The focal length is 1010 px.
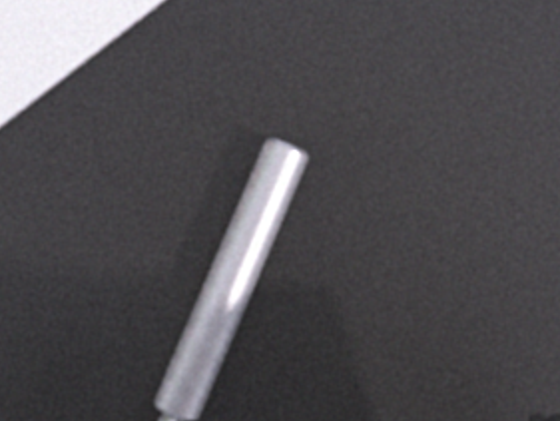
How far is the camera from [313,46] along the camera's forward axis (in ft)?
0.376

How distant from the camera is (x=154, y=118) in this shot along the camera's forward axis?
11.6cm

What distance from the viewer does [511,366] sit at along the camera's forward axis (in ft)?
0.369

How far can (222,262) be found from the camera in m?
0.110

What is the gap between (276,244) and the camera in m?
0.115

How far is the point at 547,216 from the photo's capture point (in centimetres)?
11.2

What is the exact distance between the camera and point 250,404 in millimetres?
115

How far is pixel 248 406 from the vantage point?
11.5 cm
